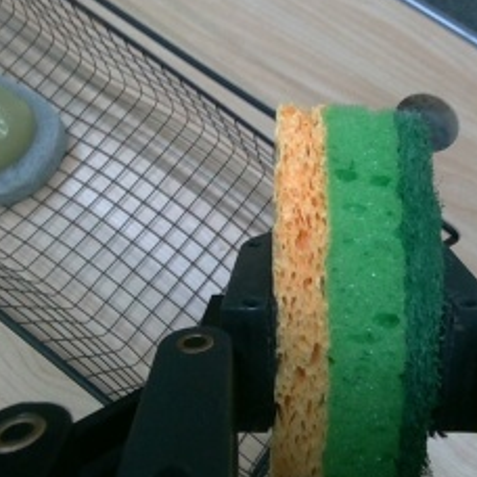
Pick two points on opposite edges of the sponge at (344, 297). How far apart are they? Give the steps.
Actual size ~ 2.7 cm
Endpoints: (277, 297), (440, 299)
Apparent size = sqrt((440 - 277)**2 + (299 - 297)**2) = 163 px
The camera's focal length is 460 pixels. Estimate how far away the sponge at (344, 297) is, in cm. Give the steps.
Depth = focal length * actual size / apparent size = 460 * 2.7 / 163 = 7.6 cm
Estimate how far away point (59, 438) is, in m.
0.056
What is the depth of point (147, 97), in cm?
32.0
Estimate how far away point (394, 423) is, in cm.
7.1
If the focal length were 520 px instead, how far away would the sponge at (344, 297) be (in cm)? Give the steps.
Depth = focal length * actual size / apparent size = 520 * 2.7 / 163 = 8.6 cm
